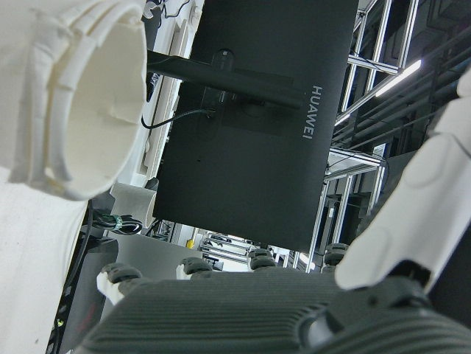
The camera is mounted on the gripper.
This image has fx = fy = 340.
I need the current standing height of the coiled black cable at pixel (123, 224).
roughly 2.1 inches
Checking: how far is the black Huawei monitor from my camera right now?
roughly 25.8 inches
